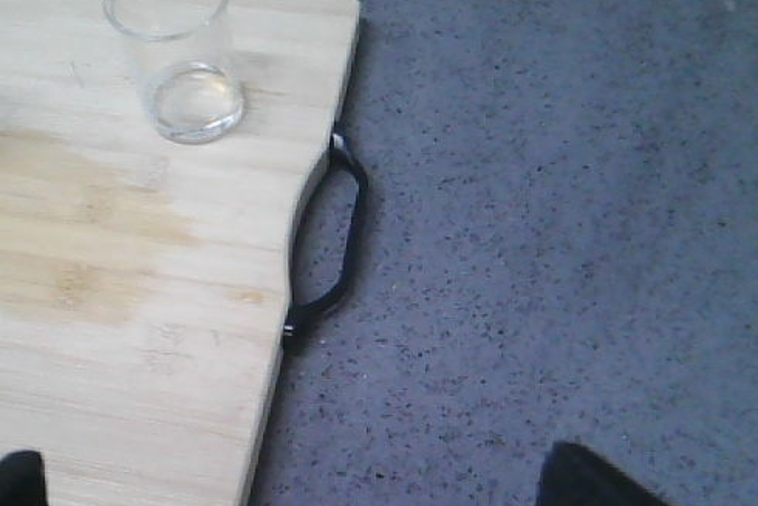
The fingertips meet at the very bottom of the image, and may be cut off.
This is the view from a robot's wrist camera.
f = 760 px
Q: How far should the end effector advance along its axis to be level with the black handle (inches)?
A: 6.7in
